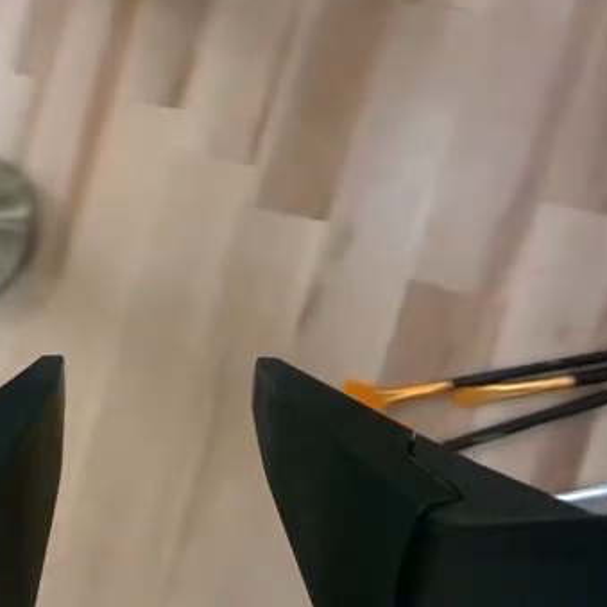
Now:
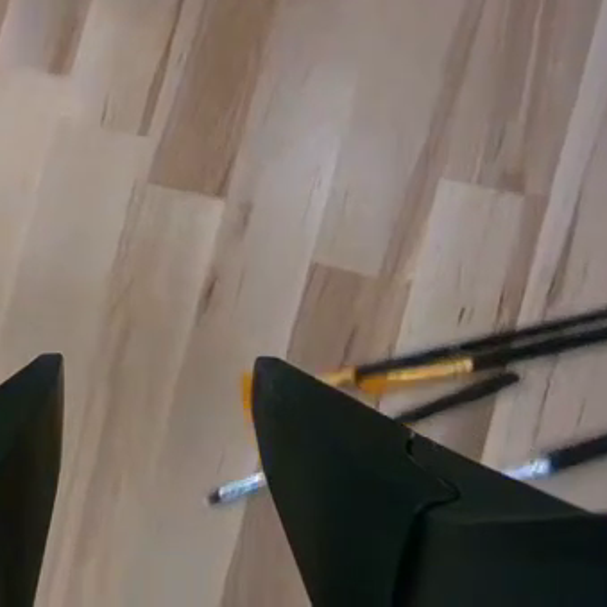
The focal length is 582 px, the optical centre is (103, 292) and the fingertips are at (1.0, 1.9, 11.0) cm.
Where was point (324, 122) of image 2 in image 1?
[424, 152]
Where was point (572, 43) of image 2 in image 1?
out of view
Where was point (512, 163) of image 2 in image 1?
out of view
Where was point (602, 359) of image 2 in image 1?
out of view
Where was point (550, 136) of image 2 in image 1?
out of view
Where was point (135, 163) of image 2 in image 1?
[242, 189]
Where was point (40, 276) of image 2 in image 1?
[153, 288]
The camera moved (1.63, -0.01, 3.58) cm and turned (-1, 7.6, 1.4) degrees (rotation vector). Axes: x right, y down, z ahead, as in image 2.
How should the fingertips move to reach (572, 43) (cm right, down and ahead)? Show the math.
In image 1: out of view, so can't triangulate
Depth by eye ≈ 24.7 cm
Right of the camera ≈ 20.2 cm
Down from the camera ≈ -10.7 cm
From the fingertips = (right, down, depth) - fingertips = (20.2, -10.7, 24.7) - (1.0, 1.9, 11.0) = (19.2, -12.6, 13.7) cm
If I closed now, would that point be between the fingertips? no
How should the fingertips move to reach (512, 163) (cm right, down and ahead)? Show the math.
In image 1: out of view, so can't triangulate
Depth by eye ≈ 24.8 cm
Right of the camera ≈ 17.7 cm
Down from the camera ≈ -5.6 cm
From the fingertips = (right, down, depth) - fingertips = (17.7, -5.6, 24.8) - (1.0, 1.9, 11.0) = (16.7, -7.5, 13.8) cm
If I closed now, would that point be between the fingertips? no
